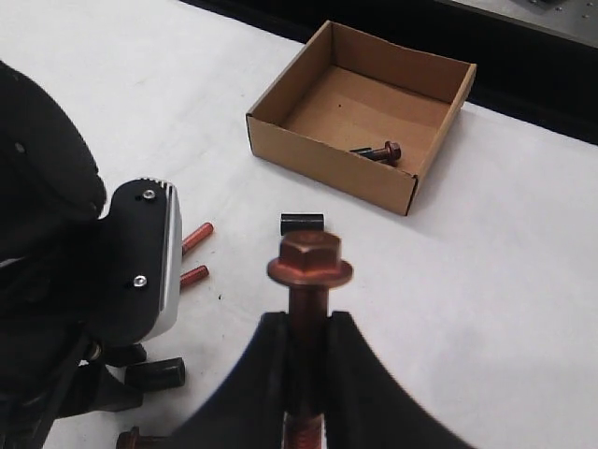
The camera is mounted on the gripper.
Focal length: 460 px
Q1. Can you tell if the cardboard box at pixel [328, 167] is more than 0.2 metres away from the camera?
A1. Yes

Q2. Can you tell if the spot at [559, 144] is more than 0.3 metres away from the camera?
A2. Yes

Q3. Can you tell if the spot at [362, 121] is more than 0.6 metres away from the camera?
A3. No

